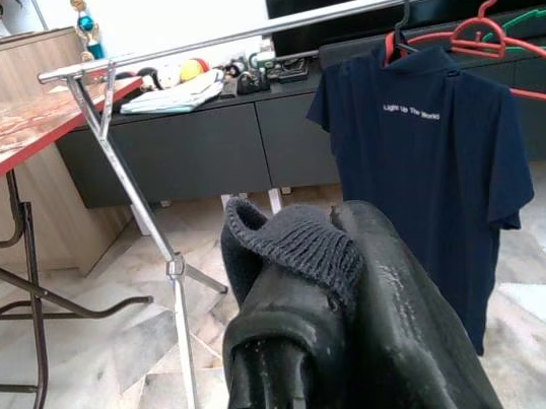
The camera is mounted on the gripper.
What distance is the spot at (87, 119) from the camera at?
31.7 in
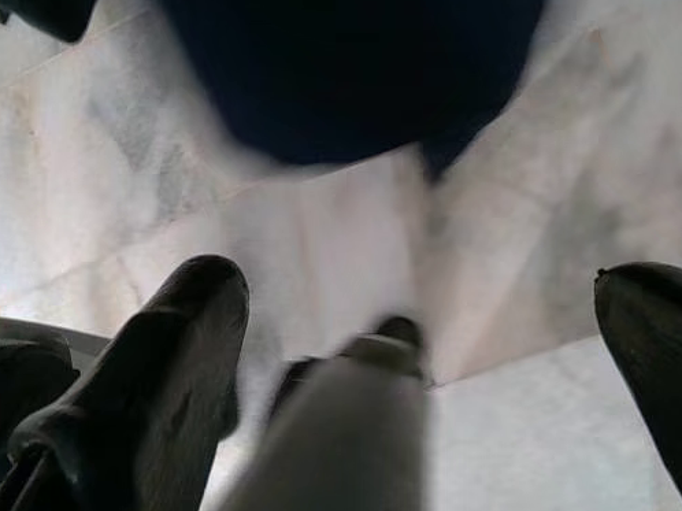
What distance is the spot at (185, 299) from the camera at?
3.2 in
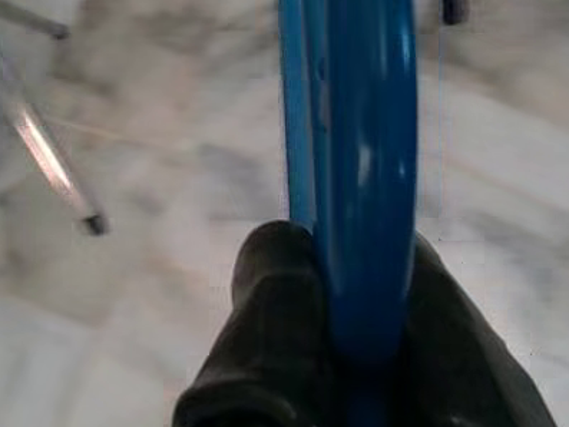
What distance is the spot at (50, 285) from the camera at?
34.1 in
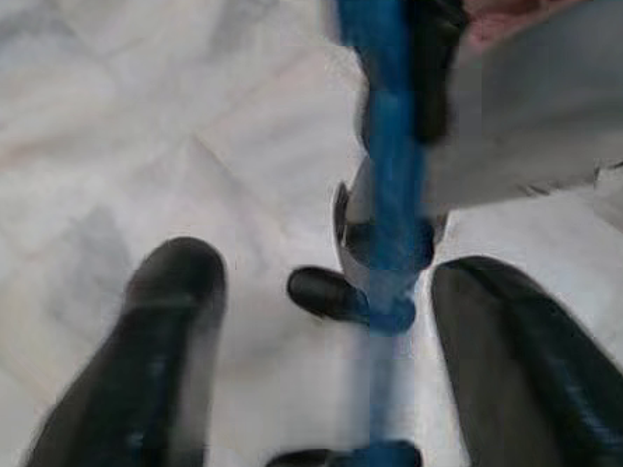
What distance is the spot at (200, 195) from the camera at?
34.2 in
